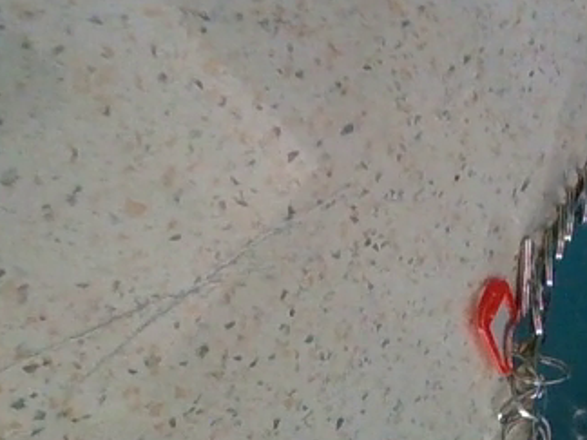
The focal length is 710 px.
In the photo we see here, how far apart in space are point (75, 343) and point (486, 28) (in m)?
0.145

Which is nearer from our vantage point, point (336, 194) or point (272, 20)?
point (272, 20)

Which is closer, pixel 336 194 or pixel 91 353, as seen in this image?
pixel 91 353

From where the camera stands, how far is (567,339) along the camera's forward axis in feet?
0.989

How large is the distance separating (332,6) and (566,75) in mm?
116

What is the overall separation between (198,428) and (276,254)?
0.050 metres

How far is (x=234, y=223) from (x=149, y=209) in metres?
0.024

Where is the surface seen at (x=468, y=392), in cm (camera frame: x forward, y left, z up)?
(27.4, -6.7, -6.6)

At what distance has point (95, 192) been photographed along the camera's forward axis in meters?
0.148

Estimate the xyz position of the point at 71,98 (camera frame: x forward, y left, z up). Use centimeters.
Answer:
(13.8, 4.3, 2.4)

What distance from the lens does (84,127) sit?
0.464 feet

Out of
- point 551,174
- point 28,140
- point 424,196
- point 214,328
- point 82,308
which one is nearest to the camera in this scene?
point 28,140

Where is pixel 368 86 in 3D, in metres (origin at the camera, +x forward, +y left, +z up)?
(0.186, -0.020, 0.036)

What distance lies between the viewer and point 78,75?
137mm

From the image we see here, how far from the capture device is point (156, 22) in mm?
143

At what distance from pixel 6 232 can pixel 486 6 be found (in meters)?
0.147

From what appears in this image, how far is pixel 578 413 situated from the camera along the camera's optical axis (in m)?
0.335

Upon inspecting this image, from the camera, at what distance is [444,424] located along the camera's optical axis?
0.269m

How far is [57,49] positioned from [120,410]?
86 millimetres

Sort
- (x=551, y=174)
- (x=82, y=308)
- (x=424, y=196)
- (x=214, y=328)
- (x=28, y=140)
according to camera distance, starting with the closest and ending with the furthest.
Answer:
(x=28, y=140) < (x=82, y=308) < (x=214, y=328) < (x=424, y=196) < (x=551, y=174)

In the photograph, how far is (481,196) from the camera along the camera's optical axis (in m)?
0.235

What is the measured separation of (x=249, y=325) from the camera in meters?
0.188

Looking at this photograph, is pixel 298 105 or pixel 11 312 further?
pixel 298 105
